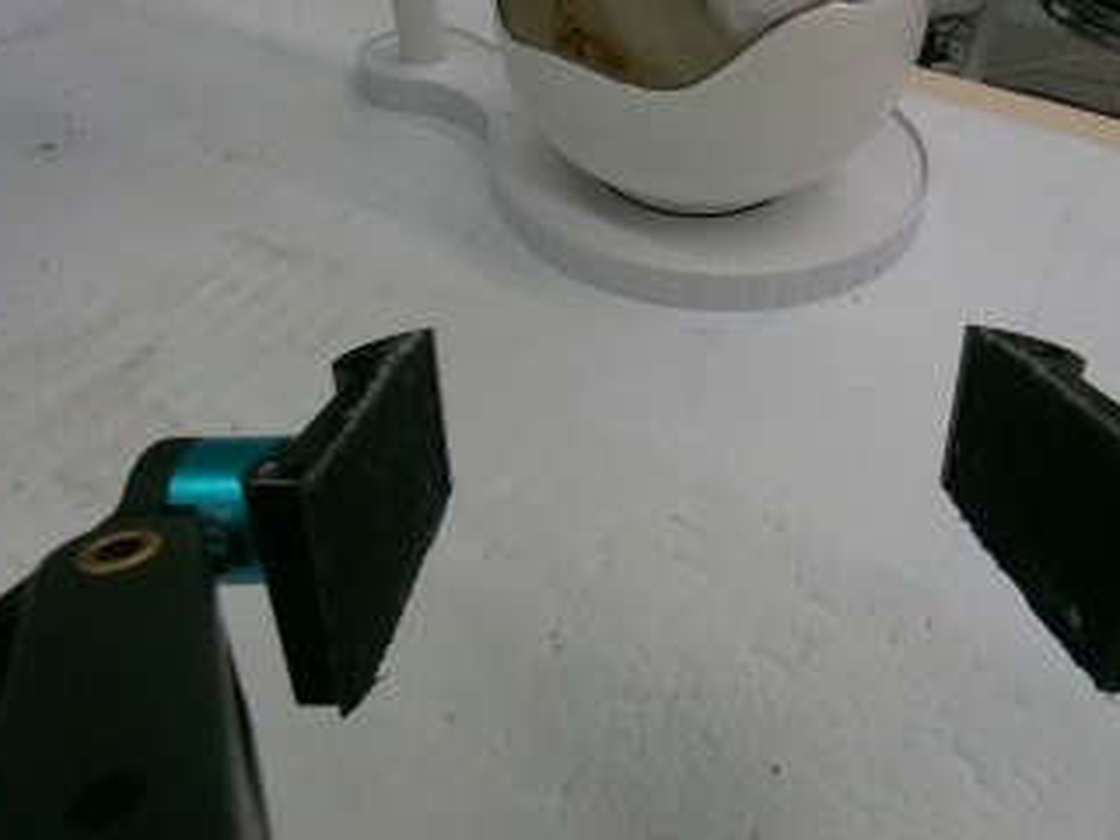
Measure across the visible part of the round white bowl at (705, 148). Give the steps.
True size ~ 11.5 cm
Edges: (523, 106), (894, 106)
Apparent size = 894 - 523 = 371 px
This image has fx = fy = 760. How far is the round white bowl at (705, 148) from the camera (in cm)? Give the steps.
Depth = focal length * true size / apparent size = 760 * 11.5 / 371 = 23.6 cm
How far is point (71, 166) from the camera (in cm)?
29.8
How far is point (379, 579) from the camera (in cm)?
9.0
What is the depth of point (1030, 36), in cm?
192.1
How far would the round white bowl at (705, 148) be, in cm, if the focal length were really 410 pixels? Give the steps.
Depth = focal length * true size / apparent size = 410 * 11.5 / 371 = 12.7 cm
